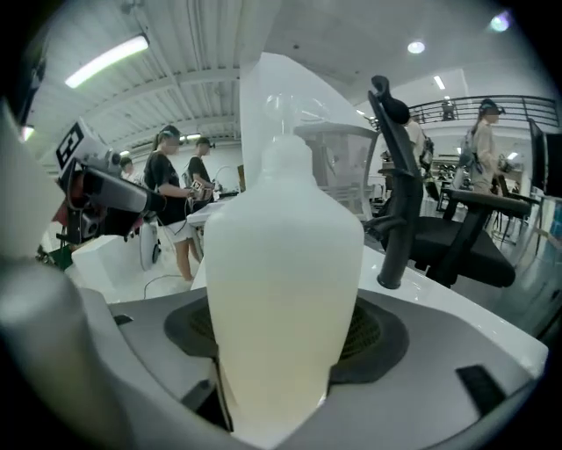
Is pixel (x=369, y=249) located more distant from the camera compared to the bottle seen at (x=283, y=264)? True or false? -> true
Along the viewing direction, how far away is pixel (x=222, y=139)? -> 382.5 centimetres
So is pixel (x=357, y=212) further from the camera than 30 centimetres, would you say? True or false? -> true
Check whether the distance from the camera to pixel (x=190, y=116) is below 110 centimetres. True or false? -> false
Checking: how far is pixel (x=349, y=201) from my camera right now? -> 70.6 centimetres
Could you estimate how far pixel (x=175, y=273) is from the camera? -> 141.2 centimetres
